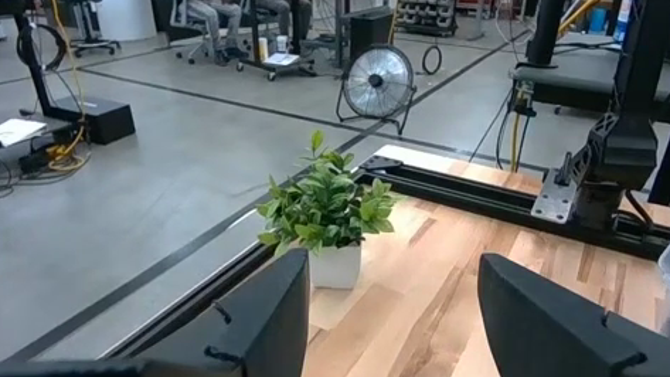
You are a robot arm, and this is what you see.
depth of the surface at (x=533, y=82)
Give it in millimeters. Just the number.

944

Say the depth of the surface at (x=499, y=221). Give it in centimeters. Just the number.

68.5

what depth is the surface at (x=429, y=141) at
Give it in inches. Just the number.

118.5

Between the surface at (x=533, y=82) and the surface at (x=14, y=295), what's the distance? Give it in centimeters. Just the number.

198.6

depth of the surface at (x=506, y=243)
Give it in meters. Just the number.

0.636

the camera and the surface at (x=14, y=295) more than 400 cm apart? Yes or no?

no

